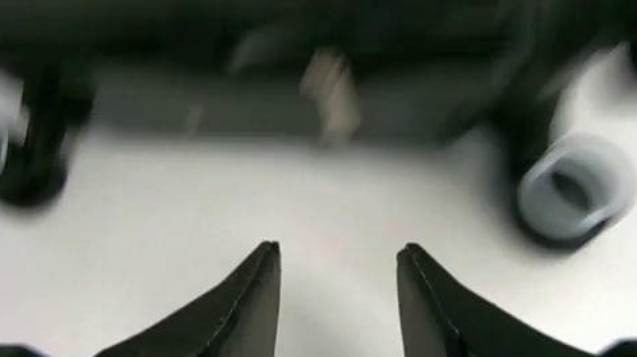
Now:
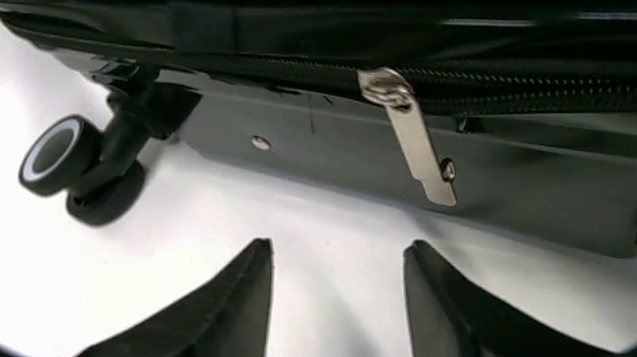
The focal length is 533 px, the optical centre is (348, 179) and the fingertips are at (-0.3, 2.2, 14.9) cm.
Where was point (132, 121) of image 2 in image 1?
[50, 120]
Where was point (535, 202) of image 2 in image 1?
[391, 122]
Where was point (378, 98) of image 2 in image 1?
[326, 71]
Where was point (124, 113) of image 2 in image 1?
[40, 114]
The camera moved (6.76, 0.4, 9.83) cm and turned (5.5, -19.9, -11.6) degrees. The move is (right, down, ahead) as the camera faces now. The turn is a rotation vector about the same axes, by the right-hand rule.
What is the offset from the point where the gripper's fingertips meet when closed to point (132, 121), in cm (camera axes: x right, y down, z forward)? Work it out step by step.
Same point in image 1: (50, 120)
Lens distortion: small
With the camera's turn undone = (50, 120) rotated by (-5.5, 19.9, 11.6) degrees = (272, 141)
Shift in x = 272 - 132 = 140 px
Pixels from centre = 272 - 348 = -76 px
Depth = (focal length * move right - pixels from centre * move ahead) / shift = (533 * 6.76 - (-76) * 9.83) / 140 = (3603.08 - (-747.08)) / 140 = 4350.16 / 140 = 31.1 cm
Right of the camera = (x - centre x) * depth / focal length = (132 - 348) * 31.1 / 533 = -12.6 cm
Down from the camera = (y - centre y) * depth / focal length = (121 - 179) * 31.1 / 533 = -3.4 cm
From the fingertips = (right, down, depth) - fingertips = (-12.6, -3.4, 31.1) - (-0.3, 2.2, 14.9) = (-12.3, -5.6, 16.2) cm
Would closing now pinch that exact spot? no
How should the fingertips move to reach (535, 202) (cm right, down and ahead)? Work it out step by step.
Same point in image 1: (391, 122)
Lens distortion: small
With the camera's turn undone = (391, 122) rotated by (-5.5, 19.9, 11.6) degrees = (596, 201)
Shift in x = 596 - 535 = 61 px
Pixels from centre = 596 - 348 = 248 px
Depth = (focal length * move right - pixels from centre * move ahead) / shift = (533 * 6.76 - 248 * 9.83) / 61 = (3603.08 - 2437.84) / 61 = 1165.24 / 61 = 19.1 cm
Right of the camera = (x - centre x) * depth / focal length = (535 - 348) * 19.1 / 533 = 6.7 cm
Down from the camera = (y - centre y) * depth / focal length = (202 - 179) * 19.1 / 533 = 0.8 cm
From the fingertips = (right, down, depth) - fingertips = (6.7, 0.8, 19.1) - (-0.3, 2.2, 14.9) = (7.0, -1.4, 4.2) cm
Would closing now pinch that exact spot? no
